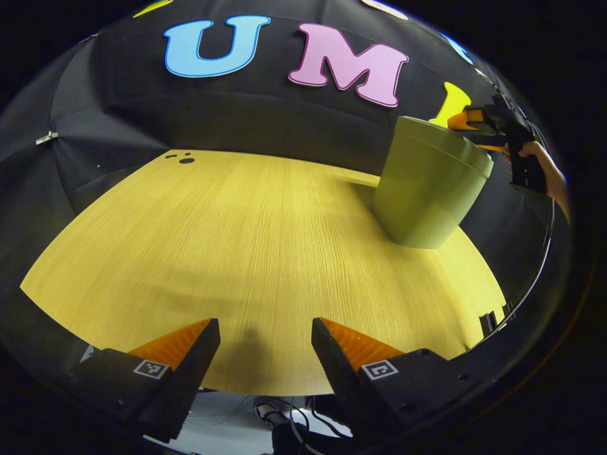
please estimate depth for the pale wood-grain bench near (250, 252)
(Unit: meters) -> 0.319 metres.
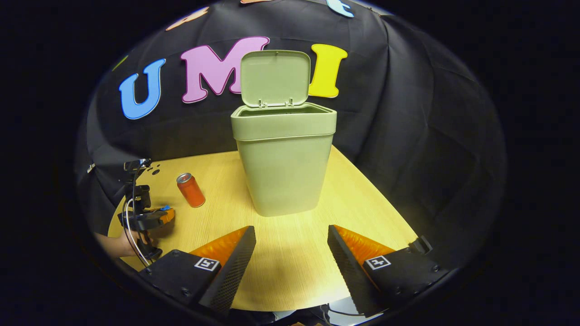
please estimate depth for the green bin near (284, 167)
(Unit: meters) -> 0.287 metres.
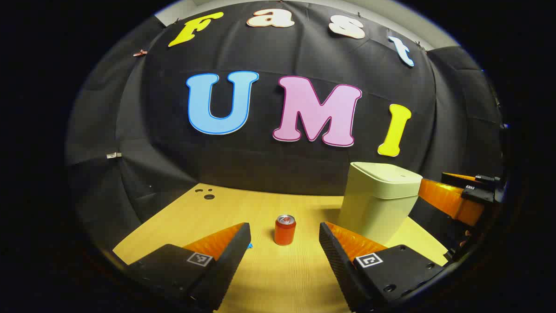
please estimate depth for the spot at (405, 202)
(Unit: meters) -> 0.261 metres.
